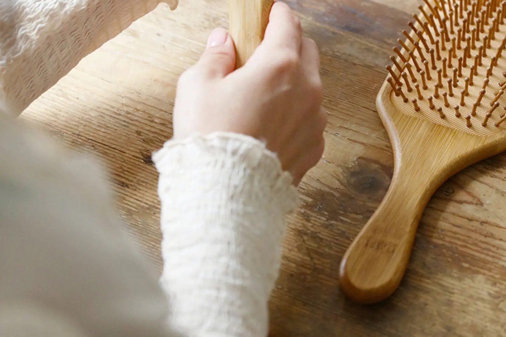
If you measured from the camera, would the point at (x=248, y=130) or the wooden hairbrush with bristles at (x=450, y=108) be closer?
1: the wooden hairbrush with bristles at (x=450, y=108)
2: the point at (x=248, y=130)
2: the point at (x=248, y=130)
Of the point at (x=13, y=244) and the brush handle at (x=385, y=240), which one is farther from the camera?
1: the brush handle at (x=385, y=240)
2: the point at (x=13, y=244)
1: the brush handle at (x=385, y=240)
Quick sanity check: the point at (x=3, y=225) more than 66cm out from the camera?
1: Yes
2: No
2: No
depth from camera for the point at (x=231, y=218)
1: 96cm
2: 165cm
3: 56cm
3: 56cm
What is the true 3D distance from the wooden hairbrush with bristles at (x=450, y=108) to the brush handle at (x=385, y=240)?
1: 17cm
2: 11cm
2: 11cm
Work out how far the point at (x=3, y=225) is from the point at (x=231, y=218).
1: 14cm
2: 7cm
1: 14cm
